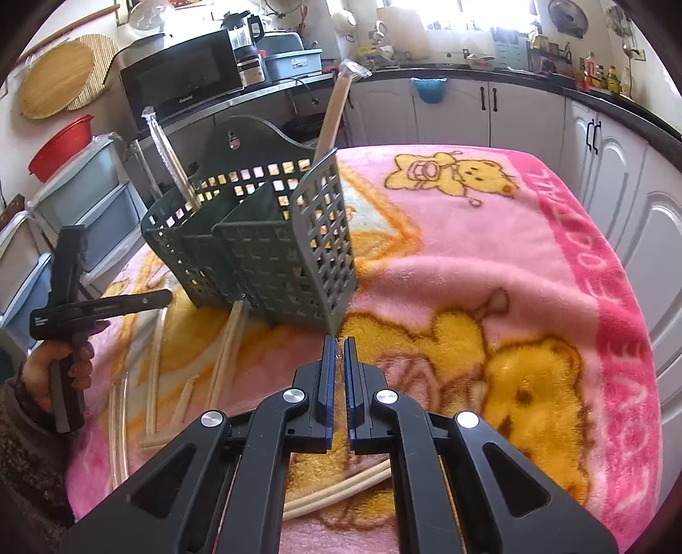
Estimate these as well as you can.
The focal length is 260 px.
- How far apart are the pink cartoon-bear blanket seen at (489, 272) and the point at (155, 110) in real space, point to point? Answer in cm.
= 95.1
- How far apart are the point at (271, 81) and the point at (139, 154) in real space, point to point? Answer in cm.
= 71.4
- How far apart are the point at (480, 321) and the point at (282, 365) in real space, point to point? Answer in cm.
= 15.8
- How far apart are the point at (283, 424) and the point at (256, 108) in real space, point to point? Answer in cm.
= 165.1
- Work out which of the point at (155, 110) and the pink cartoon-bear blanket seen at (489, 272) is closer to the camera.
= pink cartoon-bear blanket seen at (489, 272)
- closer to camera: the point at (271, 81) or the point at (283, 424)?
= point at (283, 424)
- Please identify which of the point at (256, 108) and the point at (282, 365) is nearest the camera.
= point at (282, 365)
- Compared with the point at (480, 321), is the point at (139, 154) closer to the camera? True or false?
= False
